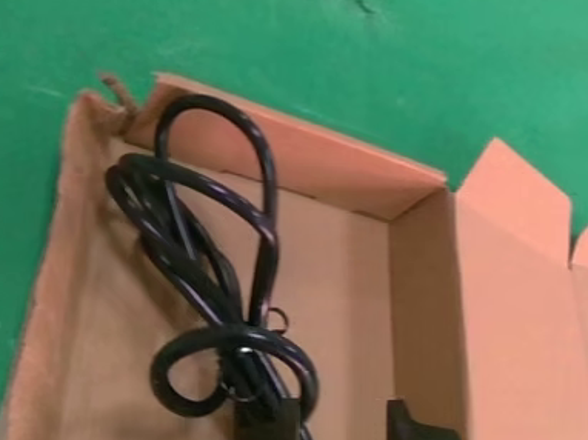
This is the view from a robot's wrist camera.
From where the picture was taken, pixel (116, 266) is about 0.280 m away.
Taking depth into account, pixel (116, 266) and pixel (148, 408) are 0.065 m apart.
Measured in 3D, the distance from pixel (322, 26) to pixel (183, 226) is 0.202 m.
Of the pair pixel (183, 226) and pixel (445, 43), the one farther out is pixel (445, 43).
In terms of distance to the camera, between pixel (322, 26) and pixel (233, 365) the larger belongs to pixel (322, 26).
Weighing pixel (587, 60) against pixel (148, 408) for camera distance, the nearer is pixel (148, 408).
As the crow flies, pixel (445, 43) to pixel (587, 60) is 0.210 m.
